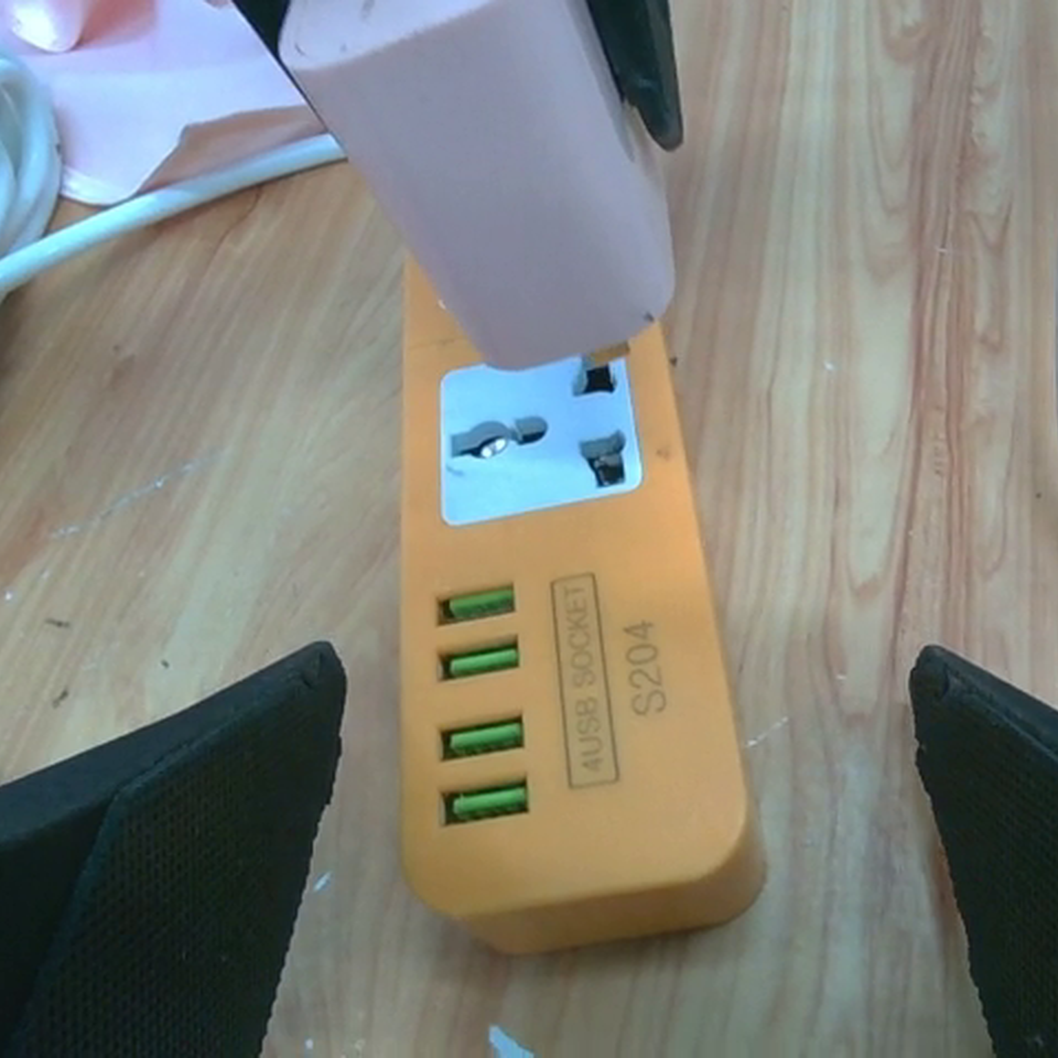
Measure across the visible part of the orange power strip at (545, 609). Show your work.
Physical span ≈ 4.9 cm
Endpoints: (402, 609), (715, 609)
Apparent span = 715 - 402 = 313 px
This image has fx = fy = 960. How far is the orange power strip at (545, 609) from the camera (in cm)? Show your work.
Depth = focal length * physical span / apparent span = 960 * 4.9 / 313 = 15.0 cm
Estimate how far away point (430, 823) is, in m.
0.131
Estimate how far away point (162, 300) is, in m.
0.249
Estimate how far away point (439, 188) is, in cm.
9.4
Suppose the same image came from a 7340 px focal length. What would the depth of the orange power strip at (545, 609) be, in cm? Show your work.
Depth = focal length * physical span / apparent span = 7340 * 4.9 / 313 = 114.9 cm
